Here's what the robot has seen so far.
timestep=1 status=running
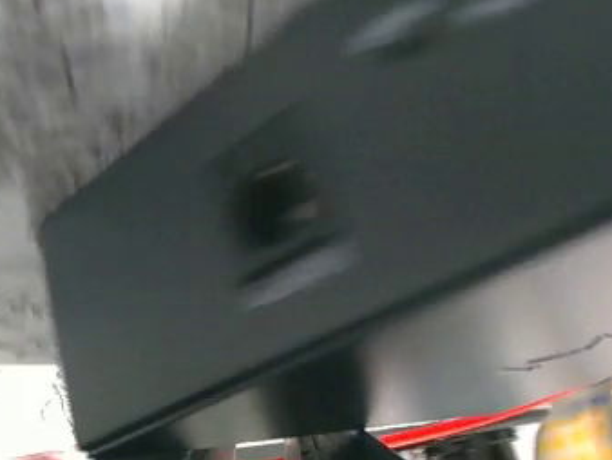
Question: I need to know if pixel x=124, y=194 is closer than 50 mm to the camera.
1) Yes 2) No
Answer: 2

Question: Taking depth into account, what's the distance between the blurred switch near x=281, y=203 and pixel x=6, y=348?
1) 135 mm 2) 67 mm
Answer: 2

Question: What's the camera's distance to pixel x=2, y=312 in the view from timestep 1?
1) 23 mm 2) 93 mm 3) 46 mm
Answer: 2

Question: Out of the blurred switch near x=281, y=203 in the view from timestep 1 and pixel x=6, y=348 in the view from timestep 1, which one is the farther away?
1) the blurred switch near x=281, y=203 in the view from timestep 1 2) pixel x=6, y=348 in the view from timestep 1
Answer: 2

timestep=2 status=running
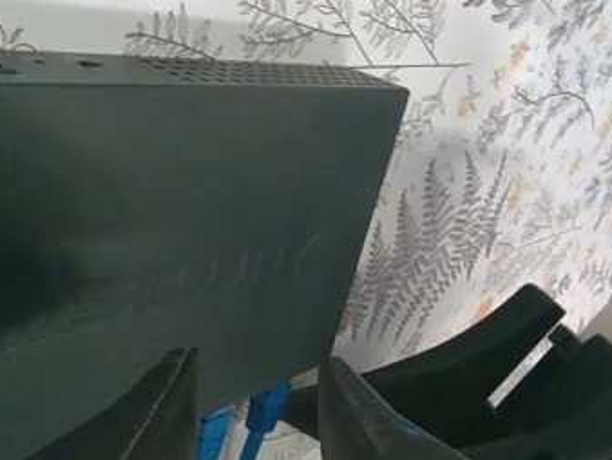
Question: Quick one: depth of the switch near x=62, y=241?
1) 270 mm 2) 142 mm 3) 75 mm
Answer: 2

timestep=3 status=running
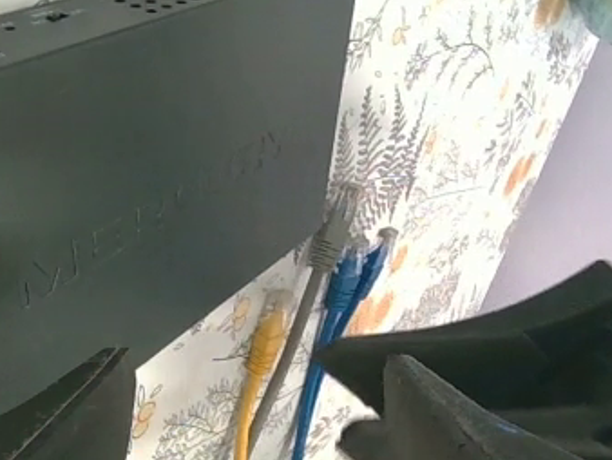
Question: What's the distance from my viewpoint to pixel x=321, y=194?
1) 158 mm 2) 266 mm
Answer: 2

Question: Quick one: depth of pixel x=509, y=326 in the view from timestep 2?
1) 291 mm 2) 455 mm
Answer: 1

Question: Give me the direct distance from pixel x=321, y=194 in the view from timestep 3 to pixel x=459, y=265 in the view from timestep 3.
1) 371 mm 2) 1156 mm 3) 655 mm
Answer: 1

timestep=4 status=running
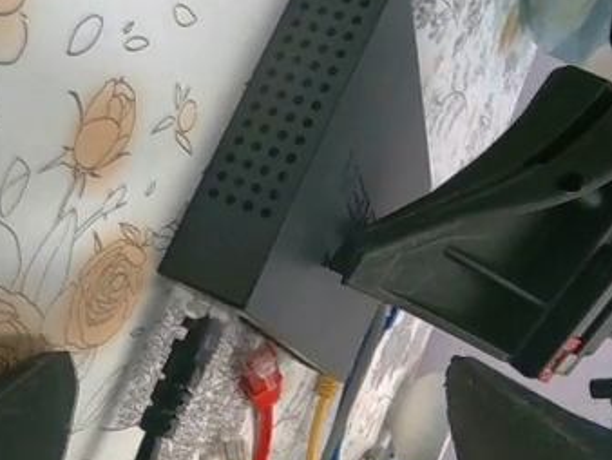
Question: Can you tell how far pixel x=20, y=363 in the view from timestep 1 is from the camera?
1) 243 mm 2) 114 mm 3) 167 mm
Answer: 2

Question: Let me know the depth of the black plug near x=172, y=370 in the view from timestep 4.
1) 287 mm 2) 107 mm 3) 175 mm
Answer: 3

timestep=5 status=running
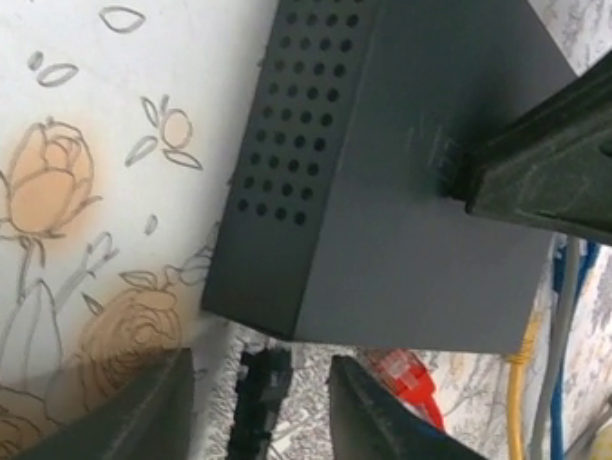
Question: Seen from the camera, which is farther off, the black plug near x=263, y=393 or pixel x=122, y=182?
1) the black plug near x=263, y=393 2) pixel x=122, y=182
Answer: 1

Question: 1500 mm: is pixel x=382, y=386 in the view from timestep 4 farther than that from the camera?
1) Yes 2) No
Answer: 2

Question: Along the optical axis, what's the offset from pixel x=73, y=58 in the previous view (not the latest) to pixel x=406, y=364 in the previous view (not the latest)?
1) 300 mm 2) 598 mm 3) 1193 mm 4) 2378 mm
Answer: 2

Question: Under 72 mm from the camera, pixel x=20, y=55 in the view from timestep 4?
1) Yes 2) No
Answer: 2

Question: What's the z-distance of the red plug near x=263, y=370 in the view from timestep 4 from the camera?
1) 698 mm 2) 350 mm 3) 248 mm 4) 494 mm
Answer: 3

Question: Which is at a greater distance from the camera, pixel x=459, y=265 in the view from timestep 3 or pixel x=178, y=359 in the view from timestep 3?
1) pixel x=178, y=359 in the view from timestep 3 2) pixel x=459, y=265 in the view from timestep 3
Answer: 2

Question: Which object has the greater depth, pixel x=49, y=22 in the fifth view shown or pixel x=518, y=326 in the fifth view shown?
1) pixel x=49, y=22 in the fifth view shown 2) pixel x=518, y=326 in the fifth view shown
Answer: 2

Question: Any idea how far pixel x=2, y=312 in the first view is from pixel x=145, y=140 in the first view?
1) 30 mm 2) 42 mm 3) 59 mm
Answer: 2

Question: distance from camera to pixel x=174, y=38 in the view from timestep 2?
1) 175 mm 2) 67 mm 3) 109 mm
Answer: 1

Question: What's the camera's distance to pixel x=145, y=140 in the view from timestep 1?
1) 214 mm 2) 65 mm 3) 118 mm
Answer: 2

